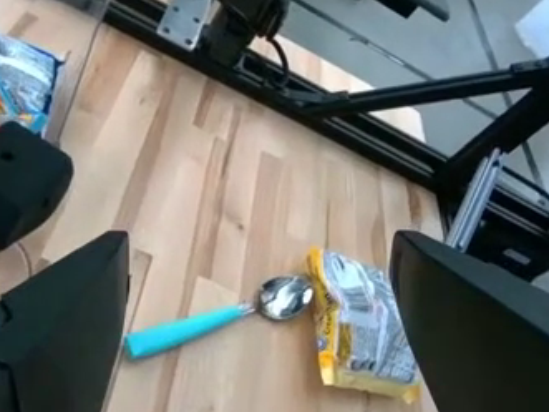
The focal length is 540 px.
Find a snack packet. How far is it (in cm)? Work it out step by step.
Location: (367, 362)
Edges: (355, 261), (371, 391)
Span in pixels = √((371 - 355)² + (391 - 261)²) = 131 px
Actual span ≈ 11.7 cm
Depth = focal length × actual span / span in pixels = 540 × 11.7 / 131 = 48.2 cm
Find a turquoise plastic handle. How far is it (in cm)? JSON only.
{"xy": [165, 336], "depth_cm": 41.6}
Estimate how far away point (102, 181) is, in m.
0.498
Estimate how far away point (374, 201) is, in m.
0.674
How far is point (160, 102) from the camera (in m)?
0.603
